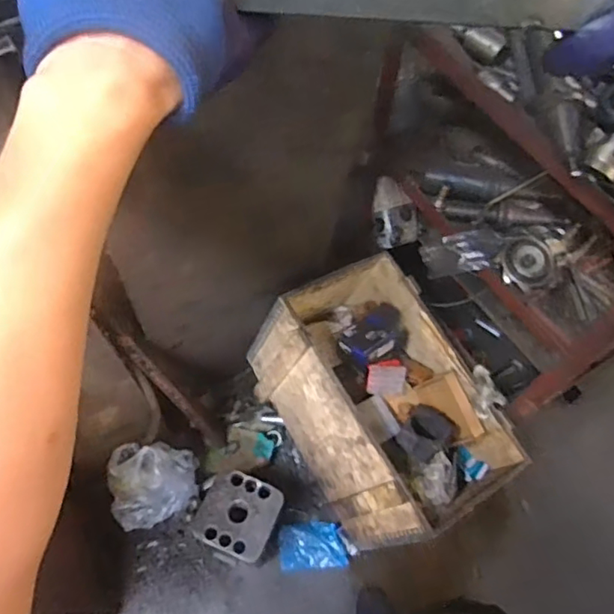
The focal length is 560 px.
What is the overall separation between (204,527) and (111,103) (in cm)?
111.8

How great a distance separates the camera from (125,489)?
1.283 m

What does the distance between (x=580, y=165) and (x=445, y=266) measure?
0.355 metres

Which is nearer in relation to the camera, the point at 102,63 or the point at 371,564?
the point at 102,63

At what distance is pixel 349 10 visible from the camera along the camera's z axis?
11.88 inches

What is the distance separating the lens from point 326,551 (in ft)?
4.287

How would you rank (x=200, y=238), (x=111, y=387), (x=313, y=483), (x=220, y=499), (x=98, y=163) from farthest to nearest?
(x=313, y=483) → (x=220, y=499) → (x=111, y=387) → (x=200, y=238) → (x=98, y=163)

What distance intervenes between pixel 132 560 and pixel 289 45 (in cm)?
115.9

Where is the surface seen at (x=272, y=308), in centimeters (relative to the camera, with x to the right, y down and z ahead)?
(-7.1, 0.3, 116.0)

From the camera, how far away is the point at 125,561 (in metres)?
1.272

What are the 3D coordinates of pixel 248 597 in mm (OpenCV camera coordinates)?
(-131, 654, 1244)

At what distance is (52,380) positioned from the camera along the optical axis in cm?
22.7

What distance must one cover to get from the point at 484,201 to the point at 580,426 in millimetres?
724

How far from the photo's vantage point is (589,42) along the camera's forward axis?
32.1 cm

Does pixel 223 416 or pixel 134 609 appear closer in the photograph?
pixel 134 609

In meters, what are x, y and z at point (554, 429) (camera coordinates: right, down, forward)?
(0.616, 0.305, 1.393)

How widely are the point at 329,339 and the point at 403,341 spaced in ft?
0.546

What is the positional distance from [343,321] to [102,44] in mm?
1071

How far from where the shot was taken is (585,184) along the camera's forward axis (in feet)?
2.295

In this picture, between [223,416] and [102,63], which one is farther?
[223,416]

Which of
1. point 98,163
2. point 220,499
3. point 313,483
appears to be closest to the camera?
point 98,163

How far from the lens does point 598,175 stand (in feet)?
2.291

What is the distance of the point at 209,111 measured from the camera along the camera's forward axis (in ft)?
2.267
